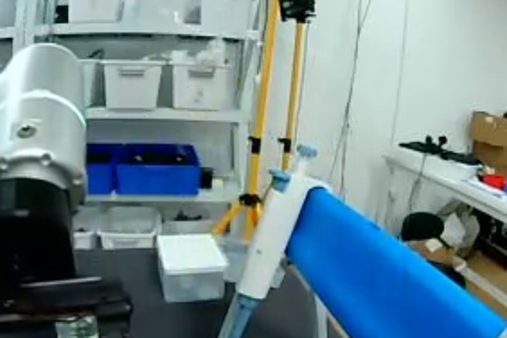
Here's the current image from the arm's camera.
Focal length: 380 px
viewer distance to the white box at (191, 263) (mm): 612
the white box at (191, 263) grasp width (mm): 107
